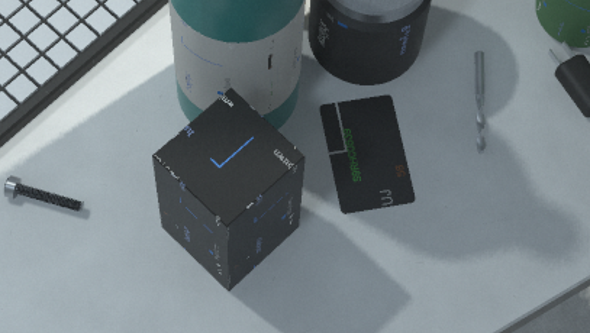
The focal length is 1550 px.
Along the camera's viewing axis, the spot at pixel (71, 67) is 43.8 inches out.
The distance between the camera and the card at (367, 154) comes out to 43.6 inches.
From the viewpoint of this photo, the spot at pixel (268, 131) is 38.3 inches away.
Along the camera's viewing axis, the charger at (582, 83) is 43.8 inches out.
